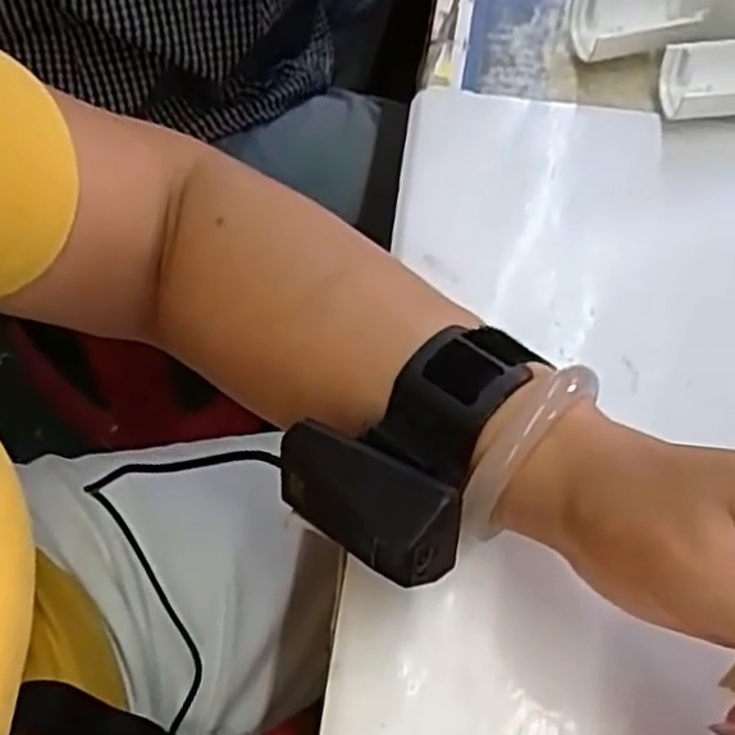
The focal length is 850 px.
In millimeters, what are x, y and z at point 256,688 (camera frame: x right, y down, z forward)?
(-67, 196, 495)

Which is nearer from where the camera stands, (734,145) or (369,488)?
(369,488)

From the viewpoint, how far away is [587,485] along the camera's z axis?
0.244 m

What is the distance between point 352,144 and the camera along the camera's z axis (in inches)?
27.33

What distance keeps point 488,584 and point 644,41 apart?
0.917 ft

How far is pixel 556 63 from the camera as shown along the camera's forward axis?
1.507ft

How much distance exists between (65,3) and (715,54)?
1.176 ft

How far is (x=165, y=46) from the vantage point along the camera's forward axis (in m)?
0.567

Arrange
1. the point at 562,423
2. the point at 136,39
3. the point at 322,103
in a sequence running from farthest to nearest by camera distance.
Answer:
the point at 322,103
the point at 136,39
the point at 562,423

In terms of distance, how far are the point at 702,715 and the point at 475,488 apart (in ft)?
0.372

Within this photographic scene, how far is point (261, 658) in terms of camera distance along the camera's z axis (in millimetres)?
497

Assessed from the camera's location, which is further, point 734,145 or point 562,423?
point 734,145

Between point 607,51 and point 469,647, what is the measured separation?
0.295m

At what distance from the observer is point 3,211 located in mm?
277

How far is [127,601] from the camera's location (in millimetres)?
451

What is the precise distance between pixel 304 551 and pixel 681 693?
27.0cm

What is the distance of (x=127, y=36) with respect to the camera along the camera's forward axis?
1.817ft

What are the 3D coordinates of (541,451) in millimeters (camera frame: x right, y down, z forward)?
(54, 27, 265)

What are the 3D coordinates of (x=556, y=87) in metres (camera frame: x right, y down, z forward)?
(0.094, -0.135, 0.449)

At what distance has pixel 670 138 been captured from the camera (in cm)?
43.3

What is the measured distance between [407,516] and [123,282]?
0.517 feet

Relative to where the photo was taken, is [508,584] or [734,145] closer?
[508,584]

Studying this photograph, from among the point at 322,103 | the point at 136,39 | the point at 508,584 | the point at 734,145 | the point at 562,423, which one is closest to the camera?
the point at 562,423
